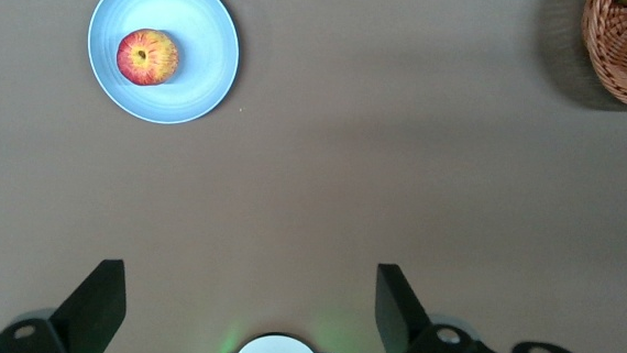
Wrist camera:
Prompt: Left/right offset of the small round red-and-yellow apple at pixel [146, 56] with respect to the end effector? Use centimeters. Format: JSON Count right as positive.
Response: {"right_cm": -15.1}

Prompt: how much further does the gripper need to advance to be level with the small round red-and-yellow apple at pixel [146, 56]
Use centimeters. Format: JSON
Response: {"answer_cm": 36.8}

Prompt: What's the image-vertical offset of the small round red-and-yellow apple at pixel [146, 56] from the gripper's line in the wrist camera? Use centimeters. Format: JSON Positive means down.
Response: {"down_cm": -11.6}

